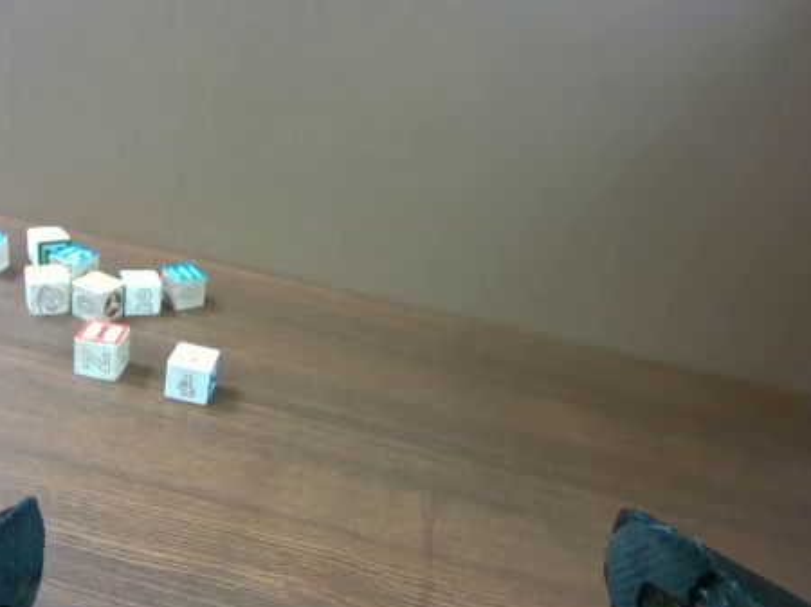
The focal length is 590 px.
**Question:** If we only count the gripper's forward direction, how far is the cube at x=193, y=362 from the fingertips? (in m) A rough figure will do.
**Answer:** 0.28 metres.

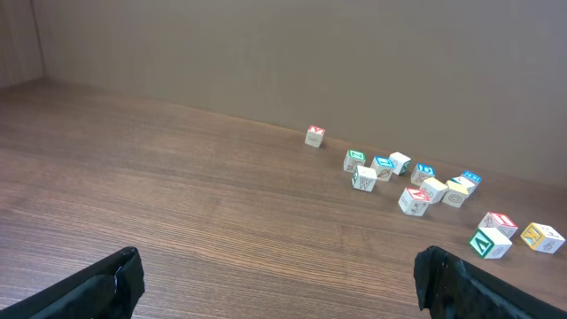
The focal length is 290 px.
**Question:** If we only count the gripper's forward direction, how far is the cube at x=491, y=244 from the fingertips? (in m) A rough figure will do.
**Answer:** 0.22 metres.

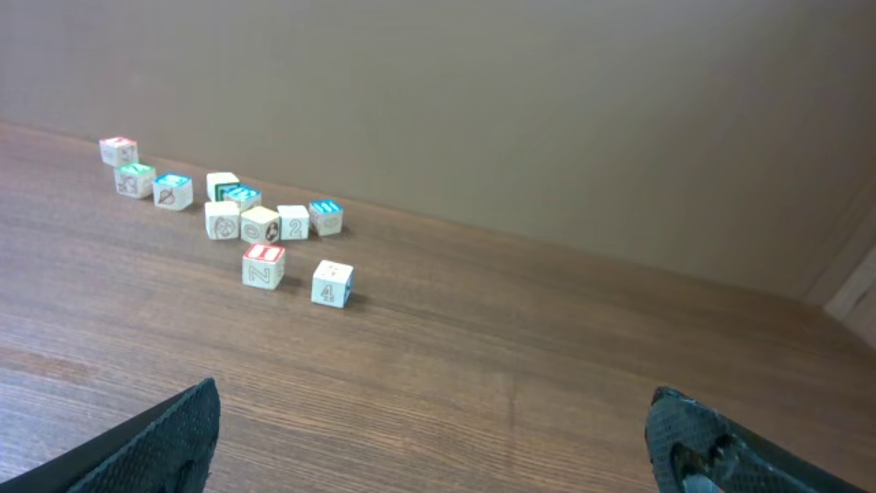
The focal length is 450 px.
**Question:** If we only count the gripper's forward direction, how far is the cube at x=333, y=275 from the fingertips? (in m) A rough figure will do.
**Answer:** 0.28 metres.

